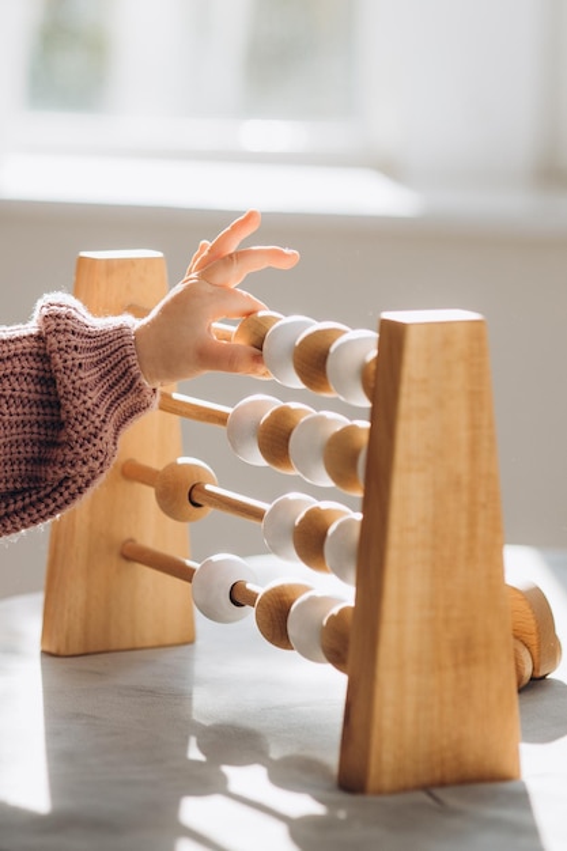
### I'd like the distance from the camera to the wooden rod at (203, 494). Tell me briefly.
Along the camera's viewing axis, the wooden rod at (203, 494) is 47.7 in out.

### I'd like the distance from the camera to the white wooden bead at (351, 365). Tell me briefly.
Along the camera's viewing axis, the white wooden bead at (351, 365) is 39.8 in out.

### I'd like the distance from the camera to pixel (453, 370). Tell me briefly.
Along the camera's viewing axis, pixel (453, 370) is 38.4 in out.

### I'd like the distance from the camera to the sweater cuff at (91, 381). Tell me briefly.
Along the camera's viewing axis, the sweater cuff at (91, 381) is 43.8 in out.

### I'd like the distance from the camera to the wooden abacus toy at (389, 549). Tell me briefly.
Along the camera's viewing axis, the wooden abacus toy at (389, 549) is 38.2 in out.

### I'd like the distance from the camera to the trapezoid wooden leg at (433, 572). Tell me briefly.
Along the camera's viewing axis, the trapezoid wooden leg at (433, 572) is 38.6 in out.

